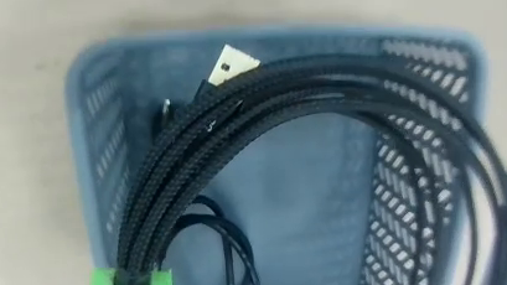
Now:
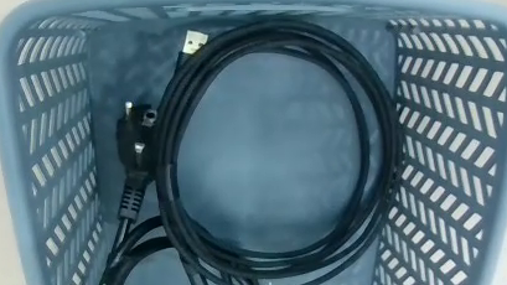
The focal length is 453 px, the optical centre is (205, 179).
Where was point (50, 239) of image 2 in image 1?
[108, 221]
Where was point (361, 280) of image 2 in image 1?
[354, 248]
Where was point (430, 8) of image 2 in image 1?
[403, 35]
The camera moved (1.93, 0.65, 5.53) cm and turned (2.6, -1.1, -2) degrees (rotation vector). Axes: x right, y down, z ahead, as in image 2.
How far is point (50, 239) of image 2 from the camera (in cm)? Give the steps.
In image 1: (108, 221)
Lens distortion: too large to triangulate
Estimated depth ≈ 19.7 cm
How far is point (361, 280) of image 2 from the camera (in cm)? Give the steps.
In image 1: (354, 248)
Lens distortion: too large to triangulate
Estimated depth ≈ 33.5 cm
